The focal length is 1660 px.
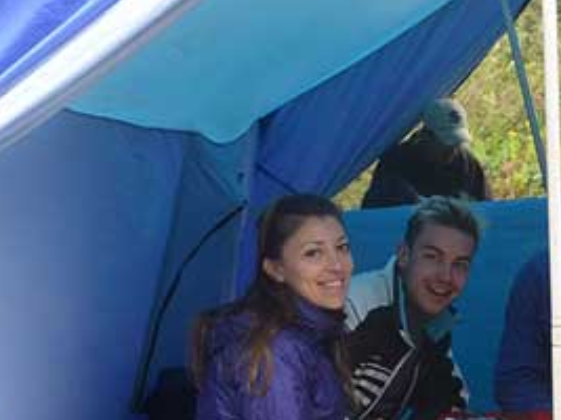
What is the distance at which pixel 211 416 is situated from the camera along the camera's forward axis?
3.26 m

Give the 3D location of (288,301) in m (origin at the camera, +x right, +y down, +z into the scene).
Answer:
(0.02, 0.18, 3.36)

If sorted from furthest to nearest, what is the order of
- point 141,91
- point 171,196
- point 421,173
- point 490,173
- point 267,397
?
point 490,173 → point 421,173 → point 171,196 → point 141,91 → point 267,397

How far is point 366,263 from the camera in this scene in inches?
202

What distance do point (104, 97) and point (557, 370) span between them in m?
1.41

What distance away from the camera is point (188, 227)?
16.1 feet

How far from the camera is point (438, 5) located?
16.9 ft

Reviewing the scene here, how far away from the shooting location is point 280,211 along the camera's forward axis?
3.45m

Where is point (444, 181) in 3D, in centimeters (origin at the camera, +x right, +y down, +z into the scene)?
(57, -10, 581)

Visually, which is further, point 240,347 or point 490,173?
point 490,173

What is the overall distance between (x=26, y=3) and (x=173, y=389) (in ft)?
5.92

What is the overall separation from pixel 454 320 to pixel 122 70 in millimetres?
1080

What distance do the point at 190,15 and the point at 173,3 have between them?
2.70ft

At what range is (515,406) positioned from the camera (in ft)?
13.3

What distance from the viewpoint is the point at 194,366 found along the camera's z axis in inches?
133

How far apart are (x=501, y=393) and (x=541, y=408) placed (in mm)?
135

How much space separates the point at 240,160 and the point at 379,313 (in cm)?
132

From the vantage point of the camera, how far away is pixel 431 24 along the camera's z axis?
537 centimetres

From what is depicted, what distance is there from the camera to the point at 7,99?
9.13 ft

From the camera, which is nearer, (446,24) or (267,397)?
(267,397)

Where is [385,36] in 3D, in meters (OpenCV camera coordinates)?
(0.32, -0.54, 5.13)

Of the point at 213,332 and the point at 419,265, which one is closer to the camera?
the point at 213,332

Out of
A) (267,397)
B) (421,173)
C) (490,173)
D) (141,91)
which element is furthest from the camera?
(490,173)
